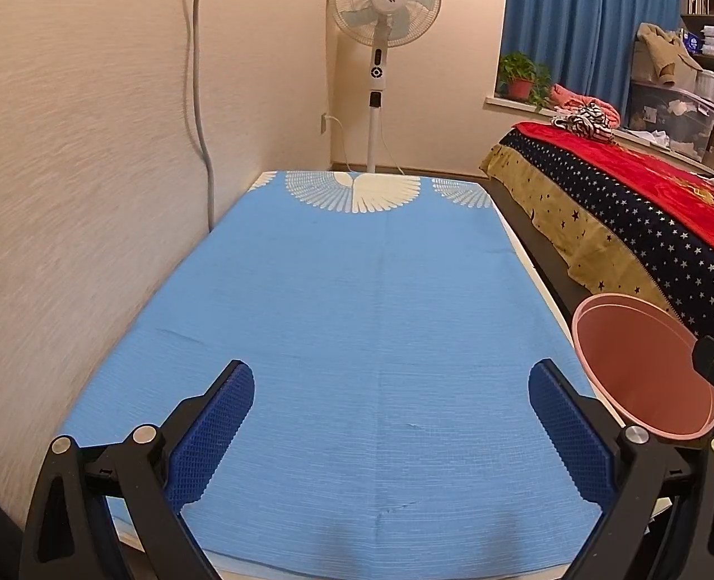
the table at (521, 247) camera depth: 0.477 meters
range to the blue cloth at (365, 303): 0.371 meters
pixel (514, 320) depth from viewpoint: 0.341 meters
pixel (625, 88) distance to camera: 1.632 meters
